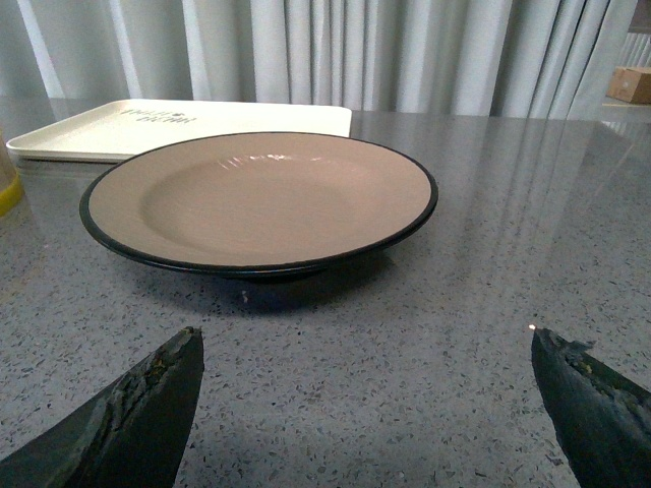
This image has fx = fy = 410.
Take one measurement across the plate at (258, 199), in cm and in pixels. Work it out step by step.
Real size ≈ 20.3 cm
Edge pixels: (80, 206), (435, 206)
Apparent size = 435 - 80 = 355 px
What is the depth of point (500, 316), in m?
0.229
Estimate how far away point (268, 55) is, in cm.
66.9
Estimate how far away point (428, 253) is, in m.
0.289
